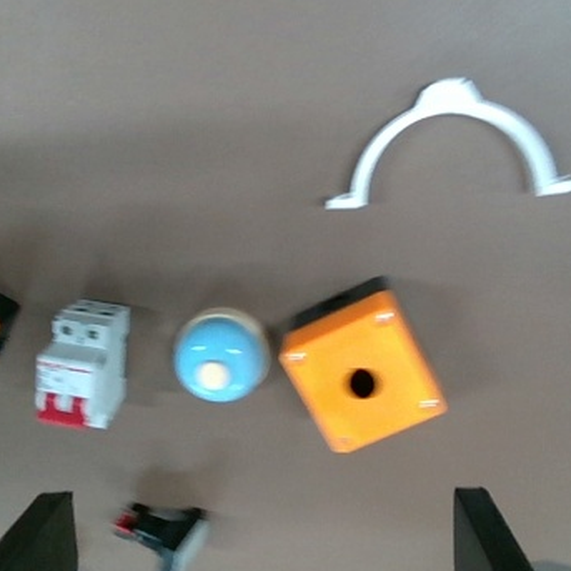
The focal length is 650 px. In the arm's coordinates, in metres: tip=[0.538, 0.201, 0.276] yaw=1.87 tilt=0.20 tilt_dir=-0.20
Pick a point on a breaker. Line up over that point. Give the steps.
Breaker: pixel (82, 363)
Where the gripper would land: (326, 235)
Error right in the picture ≈ -0.149 m
Error up in the picture ≈ -0.067 m
Picture right, in the arm's axes = (cos(yaw), sin(yaw)) = (cos(1.87), sin(1.87)) = (-0.295, 0.956)
Picture up, in the arm's axes = (-sin(yaw), cos(yaw)) = (-0.956, -0.295)
Move = error right * picture right + error up * picture up = -0.149 * (-0.295, 0.956) + (-0.067) * (-0.956, -0.295) = (0.108, -0.123) m
Target = tip + move = (0.538, 0.201) + (0.108, -0.123) = (0.646, 0.078) m
Length of the move = sqrt(0.108^2 + (-0.123)^2) = 0.164 m
Lined up already (within 0.02 m)? 0.164 >= 0.02, so no
